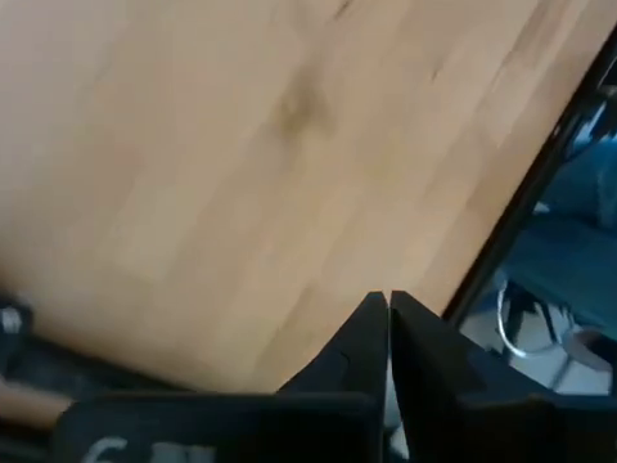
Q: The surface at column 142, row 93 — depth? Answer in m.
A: 0.256 m
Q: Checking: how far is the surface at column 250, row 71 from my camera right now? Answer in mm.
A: 275 mm
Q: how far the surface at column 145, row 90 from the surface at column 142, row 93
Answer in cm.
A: 0.3 cm
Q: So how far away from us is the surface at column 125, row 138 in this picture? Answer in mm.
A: 259 mm
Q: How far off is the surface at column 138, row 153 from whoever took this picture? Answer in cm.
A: 26.4 cm
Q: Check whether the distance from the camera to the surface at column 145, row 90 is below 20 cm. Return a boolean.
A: false
